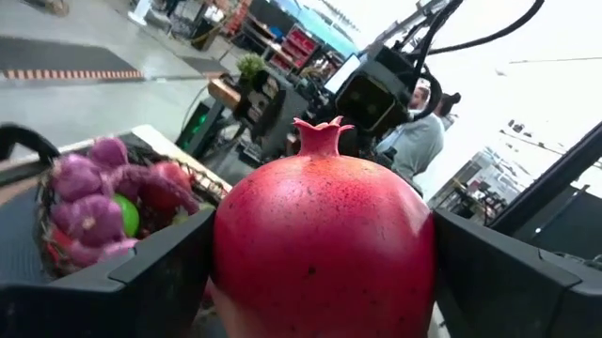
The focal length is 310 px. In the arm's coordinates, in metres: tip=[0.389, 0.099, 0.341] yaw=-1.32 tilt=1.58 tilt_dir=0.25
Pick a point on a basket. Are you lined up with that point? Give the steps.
Basket: pixel (45, 208)
Going straight down, the gripper lands at: (331, 224)
Offset right in the image ~ -0.183 m
Offset up in the image ~ 0.198 m
Image right, in the arm's axes = (cos(yaw), sin(yaw)) = (cos(-1.32), sin(-1.32)) = (0.248, -0.969)
Image up, in the arm's axes = (-sin(yaw), cos(yaw)) = (0.969, 0.248)
Move = offset right * image right + offset up * image up = -0.183 * (0.248, -0.969) + 0.198 * (0.969, 0.248) = (0.146, 0.226) m
Target = tip + move = (0.389, 0.099) + (0.146, 0.226) = (0.535, 0.325) m
Distance to move = sqrt(0.146**2 + 0.226**2) = 0.269 m
Lined up (within 0.02 m)? 0.269 >= 0.02, so no
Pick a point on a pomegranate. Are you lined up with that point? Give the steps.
Pomegranate: pixel (324, 238)
Going straight down, the gripper lands at: (331, 224)
Offset right in the image ~ -0.010 m
Offset up in the image ~ -0.026 m
Image right, in the arm's axes = (cos(yaw), sin(yaw)) = (cos(-1.32), sin(-1.32)) = (0.248, -0.969)
Image up, in the arm's axes = (-sin(yaw), cos(yaw)) = (0.969, 0.248)
Move = offset right * image right + offset up * image up = -0.010 * (0.248, -0.969) + (-0.026) * (0.969, 0.248) = (-0.028, 0.003) m
Target = tip + move = (0.389, 0.099) + (-0.028, 0.003) = (0.361, 0.102) m
Distance to move = sqrt((-0.028)**2 + 0.003**2) = 0.028 m
Lined up (within 0.02 m)? 0.028 >= 0.02, so no
